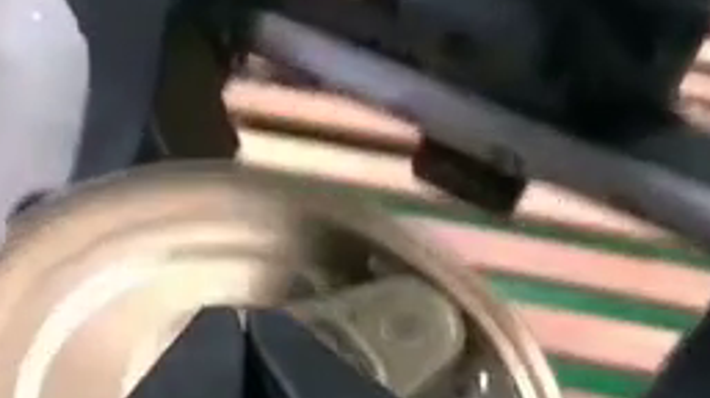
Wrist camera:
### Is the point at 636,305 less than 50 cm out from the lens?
Yes.

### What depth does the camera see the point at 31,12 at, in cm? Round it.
Around 208 cm.

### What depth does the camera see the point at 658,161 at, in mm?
Around 153 mm.

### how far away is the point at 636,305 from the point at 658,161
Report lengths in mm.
Around 151 mm.

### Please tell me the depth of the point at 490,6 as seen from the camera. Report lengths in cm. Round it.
Around 14 cm.

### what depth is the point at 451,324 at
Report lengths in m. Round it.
Around 0.13 m.

